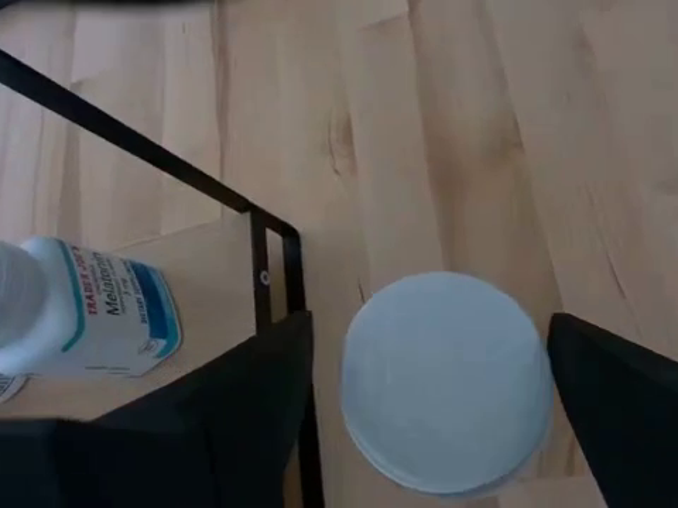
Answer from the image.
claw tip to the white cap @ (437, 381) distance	11 mm
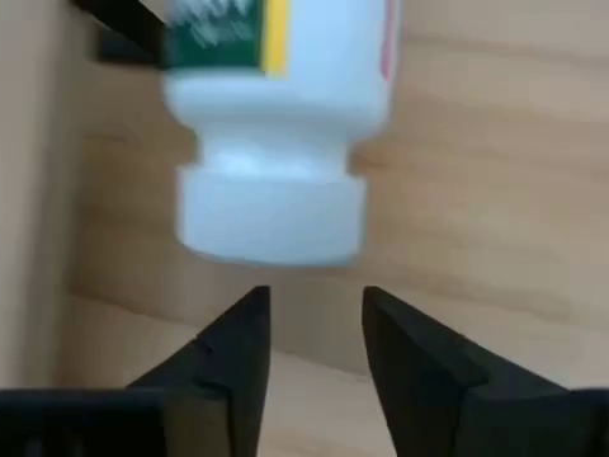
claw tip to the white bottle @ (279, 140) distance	46 mm
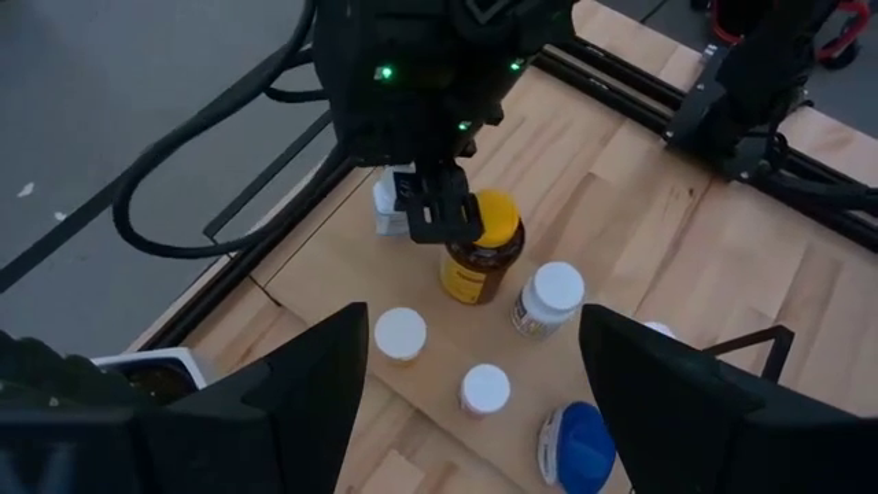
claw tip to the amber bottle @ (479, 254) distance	248 mm
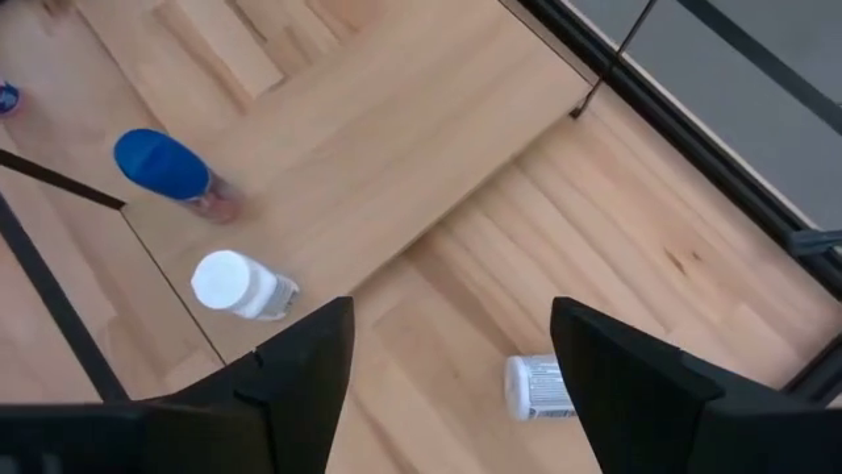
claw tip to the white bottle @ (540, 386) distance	248 mm
